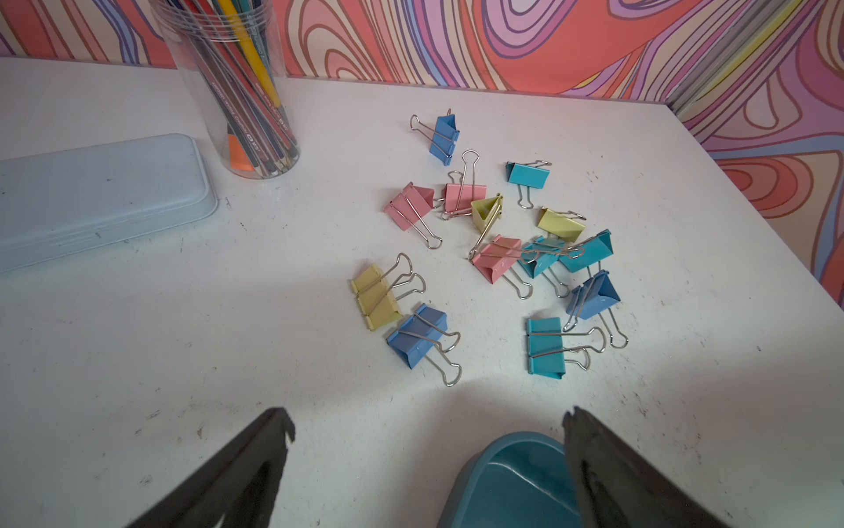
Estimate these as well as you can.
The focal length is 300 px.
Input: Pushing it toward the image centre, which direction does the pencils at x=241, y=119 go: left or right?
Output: right
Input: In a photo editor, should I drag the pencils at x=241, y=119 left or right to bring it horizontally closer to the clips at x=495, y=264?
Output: right
